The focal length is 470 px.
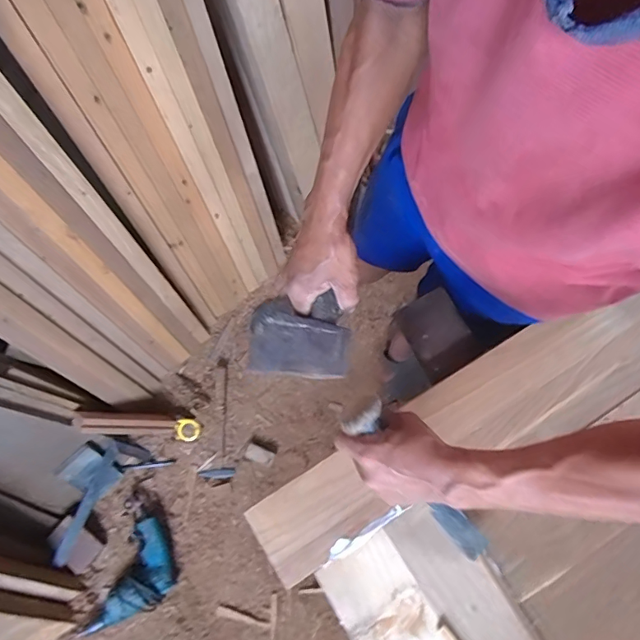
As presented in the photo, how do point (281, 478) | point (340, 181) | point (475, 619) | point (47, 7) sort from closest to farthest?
1. point (340, 181)
2. point (475, 619)
3. point (47, 7)
4. point (281, 478)

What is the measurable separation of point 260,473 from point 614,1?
3.869 ft

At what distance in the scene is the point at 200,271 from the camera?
113.8cm

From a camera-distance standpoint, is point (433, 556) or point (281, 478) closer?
point (433, 556)

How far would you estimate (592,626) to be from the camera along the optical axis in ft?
1.87

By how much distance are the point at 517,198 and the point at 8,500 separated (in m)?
1.16

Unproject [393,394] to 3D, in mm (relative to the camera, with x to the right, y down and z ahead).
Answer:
(196, 199, 1262)

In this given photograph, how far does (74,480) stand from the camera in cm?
109.6

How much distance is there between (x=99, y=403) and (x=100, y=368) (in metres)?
0.16

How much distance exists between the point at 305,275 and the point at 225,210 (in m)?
0.62

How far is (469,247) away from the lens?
21.54 inches

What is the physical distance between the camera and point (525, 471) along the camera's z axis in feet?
1.35

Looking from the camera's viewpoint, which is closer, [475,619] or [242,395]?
[475,619]

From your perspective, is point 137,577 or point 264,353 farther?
point 137,577

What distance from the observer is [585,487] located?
1.246 ft

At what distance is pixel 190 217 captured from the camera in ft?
3.36

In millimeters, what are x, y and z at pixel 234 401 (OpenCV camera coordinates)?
(-226, 213, 1246)

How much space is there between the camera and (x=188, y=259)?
43.11 inches

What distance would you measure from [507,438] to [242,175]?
76.6cm

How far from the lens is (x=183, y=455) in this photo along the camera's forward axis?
1195mm

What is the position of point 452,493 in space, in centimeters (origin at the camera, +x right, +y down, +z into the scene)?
(12.9, 16.9, 46.1)

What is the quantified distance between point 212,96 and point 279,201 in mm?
449

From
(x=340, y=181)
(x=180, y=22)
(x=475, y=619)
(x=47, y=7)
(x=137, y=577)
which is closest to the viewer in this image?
(x=340, y=181)
